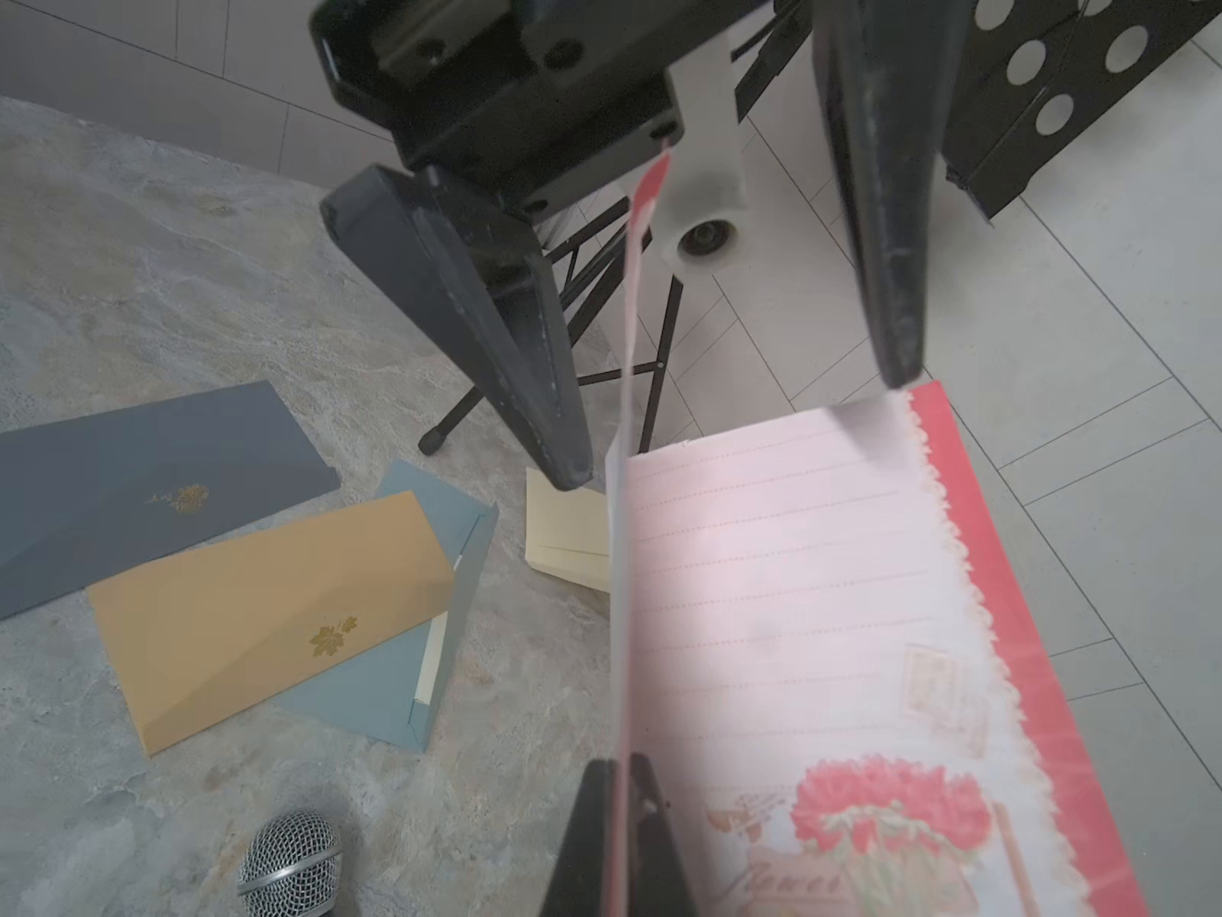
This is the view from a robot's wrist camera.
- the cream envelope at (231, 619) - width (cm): 11
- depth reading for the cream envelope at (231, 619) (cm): 35
